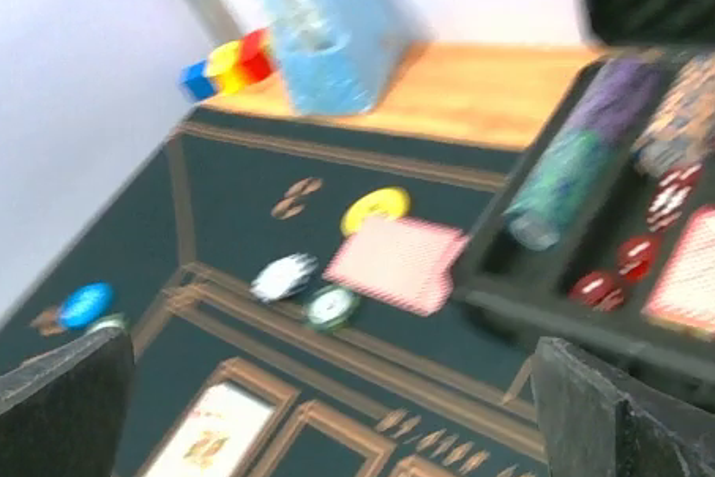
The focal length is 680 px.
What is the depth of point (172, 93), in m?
0.84
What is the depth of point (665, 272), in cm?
33.4
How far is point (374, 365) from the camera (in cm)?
45.4
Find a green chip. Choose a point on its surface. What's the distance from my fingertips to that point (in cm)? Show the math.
Where the fingertips would meet: at (330, 345), depth ≈ 14.9 cm
Green chip: at (333, 302), depth ≈ 49.9 cm
Forward = object depth - fingertip depth = 49.9 - 14.9 = 35.0 cm
Right of the fingertips ≈ -1.2 cm
Down from the fingertips ≈ 1.1 cm
Distance = √(forward² + right² + down²) = √(35.0² + (-1.2)² + 1.1²) = 35.0 cm
